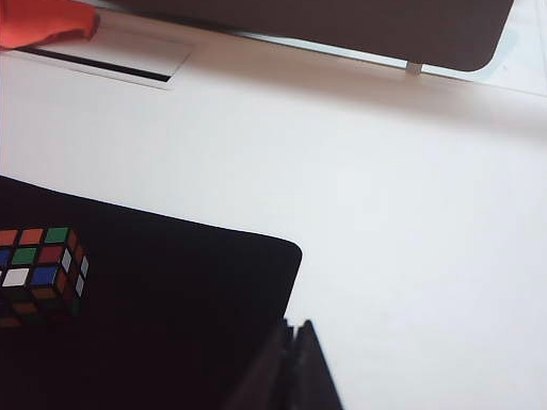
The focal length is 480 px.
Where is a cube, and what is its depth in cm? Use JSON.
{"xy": [42, 263], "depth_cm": 37.5}
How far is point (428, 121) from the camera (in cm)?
63.8
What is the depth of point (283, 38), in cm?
75.1
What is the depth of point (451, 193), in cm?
55.0
